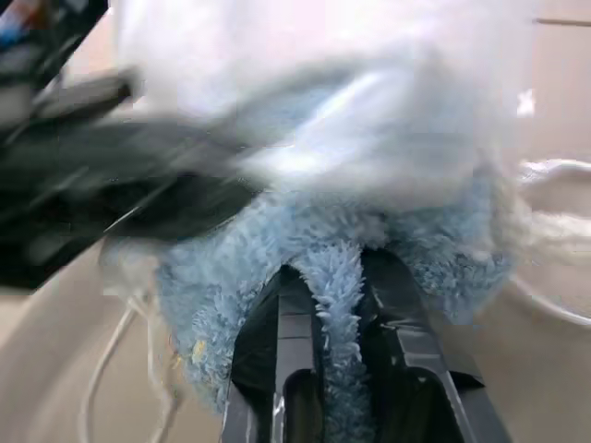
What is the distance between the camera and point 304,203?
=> Point 304,203 is at a depth of 74 mm.
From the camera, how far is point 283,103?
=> The camera depth at point 283,103 is 81 mm.
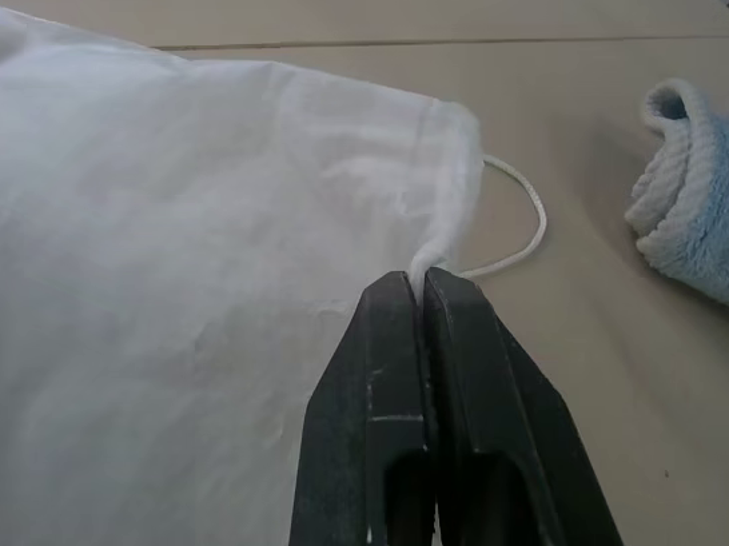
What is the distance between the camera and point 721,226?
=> Point 721,226 is at a depth of 206 mm.
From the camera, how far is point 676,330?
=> The camera depth at point 676,330 is 208 mm.
